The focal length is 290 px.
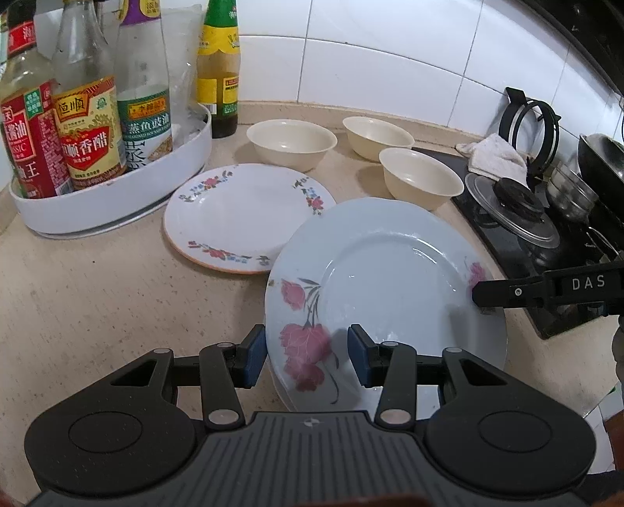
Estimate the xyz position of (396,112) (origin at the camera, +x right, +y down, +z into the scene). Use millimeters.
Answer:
(174, -297, 506)

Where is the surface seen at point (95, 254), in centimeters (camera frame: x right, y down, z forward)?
(-20.8, -0.8, 22.7)

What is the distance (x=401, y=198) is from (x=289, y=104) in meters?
0.280

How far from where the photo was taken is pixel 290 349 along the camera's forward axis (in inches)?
5.66

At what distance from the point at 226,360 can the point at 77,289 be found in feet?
0.670

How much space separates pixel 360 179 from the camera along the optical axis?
1.243 ft

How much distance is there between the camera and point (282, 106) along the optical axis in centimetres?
46.0

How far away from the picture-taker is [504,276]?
0.931ft

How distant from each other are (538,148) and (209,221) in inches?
33.44

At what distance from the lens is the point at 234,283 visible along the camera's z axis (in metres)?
0.231

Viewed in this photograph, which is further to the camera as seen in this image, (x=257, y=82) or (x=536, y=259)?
(x=257, y=82)

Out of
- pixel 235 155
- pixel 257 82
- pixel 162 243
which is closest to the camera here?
pixel 162 243

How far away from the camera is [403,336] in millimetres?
170

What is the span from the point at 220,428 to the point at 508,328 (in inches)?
11.06

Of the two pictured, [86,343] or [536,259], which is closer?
[86,343]

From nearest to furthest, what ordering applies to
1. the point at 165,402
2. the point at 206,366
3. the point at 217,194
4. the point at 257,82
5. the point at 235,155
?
the point at 165,402 < the point at 206,366 < the point at 217,194 < the point at 235,155 < the point at 257,82

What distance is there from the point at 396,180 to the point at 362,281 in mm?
184

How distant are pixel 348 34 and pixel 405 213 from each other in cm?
40.0

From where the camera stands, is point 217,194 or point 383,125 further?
point 383,125

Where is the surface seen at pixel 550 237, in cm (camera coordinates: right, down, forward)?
(39.2, -4.0, 35.1)

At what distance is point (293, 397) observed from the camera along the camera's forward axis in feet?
0.429

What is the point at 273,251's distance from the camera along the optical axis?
0.823 ft

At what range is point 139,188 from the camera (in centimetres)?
24.2
